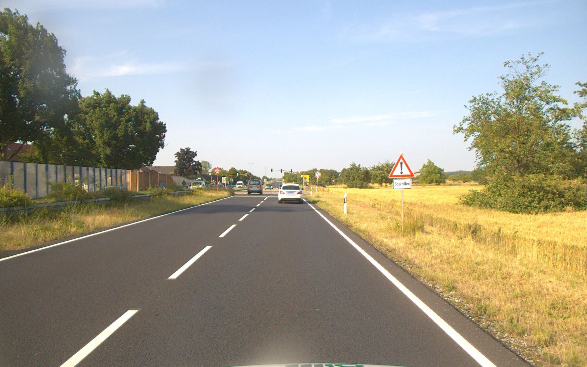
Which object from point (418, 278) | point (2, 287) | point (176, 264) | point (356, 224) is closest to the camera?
point (2, 287)

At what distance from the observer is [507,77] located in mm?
28431

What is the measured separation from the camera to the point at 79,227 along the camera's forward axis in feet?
51.3

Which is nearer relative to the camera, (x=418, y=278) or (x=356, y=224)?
(x=418, y=278)

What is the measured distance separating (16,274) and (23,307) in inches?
95.5

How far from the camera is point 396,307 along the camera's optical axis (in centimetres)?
621

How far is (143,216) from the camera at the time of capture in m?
21.6

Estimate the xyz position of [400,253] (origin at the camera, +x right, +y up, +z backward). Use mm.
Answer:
(2307, -1575, -11109)

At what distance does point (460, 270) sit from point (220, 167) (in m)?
41.3

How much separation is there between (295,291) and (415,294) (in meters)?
1.67

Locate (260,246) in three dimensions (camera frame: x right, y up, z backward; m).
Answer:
(-0.93, -1.51, -11.91)

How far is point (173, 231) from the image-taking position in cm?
1508

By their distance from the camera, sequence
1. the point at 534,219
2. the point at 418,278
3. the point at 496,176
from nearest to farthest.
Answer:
1. the point at 418,278
2. the point at 534,219
3. the point at 496,176

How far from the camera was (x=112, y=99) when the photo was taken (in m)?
75.0

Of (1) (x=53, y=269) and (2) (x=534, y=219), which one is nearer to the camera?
(1) (x=53, y=269)

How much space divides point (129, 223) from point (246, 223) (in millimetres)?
4344

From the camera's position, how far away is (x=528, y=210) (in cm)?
2550

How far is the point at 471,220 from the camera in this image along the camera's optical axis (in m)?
20.5

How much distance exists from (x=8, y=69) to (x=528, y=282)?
4806cm

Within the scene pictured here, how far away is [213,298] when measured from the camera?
21.4ft

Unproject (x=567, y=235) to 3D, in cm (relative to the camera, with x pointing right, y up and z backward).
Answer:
(817, -158, -1496)

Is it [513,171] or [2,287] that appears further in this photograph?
[513,171]

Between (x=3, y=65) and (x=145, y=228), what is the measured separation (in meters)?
37.0
